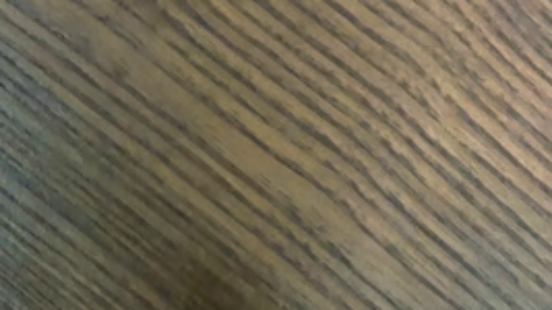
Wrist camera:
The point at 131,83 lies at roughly 10.9 cm from the camera.
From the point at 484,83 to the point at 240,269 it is 4.8 cm.
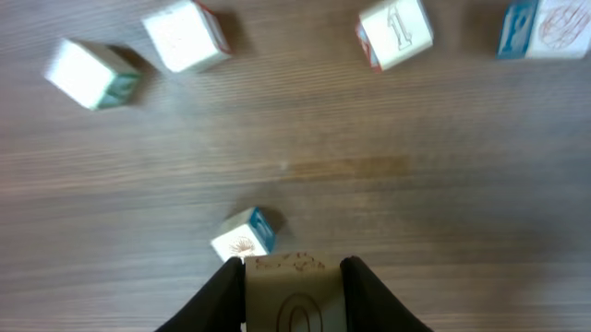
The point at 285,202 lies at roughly 22.8 cm from the camera.
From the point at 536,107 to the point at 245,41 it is 19.6 cm.
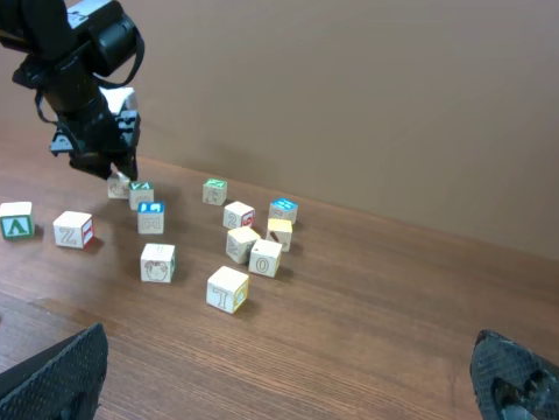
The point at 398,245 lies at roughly 53.3 cm from the camera.
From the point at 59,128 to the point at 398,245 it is 45.9 cm.
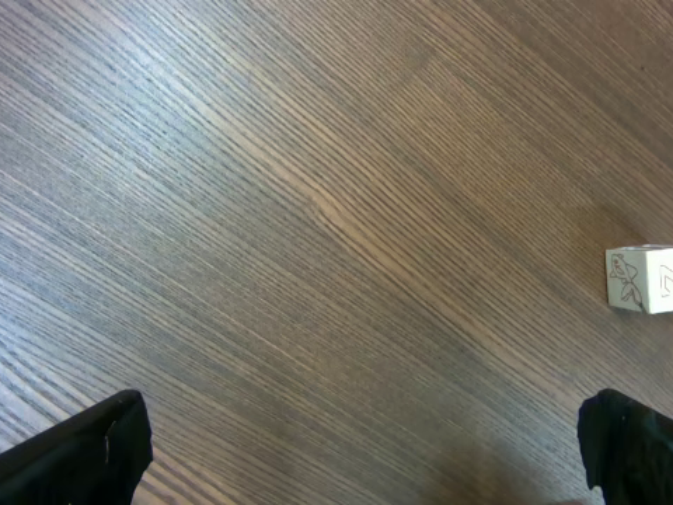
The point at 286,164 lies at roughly 21.1 cm from the camera.
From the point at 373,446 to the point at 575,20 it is 24.0 cm.
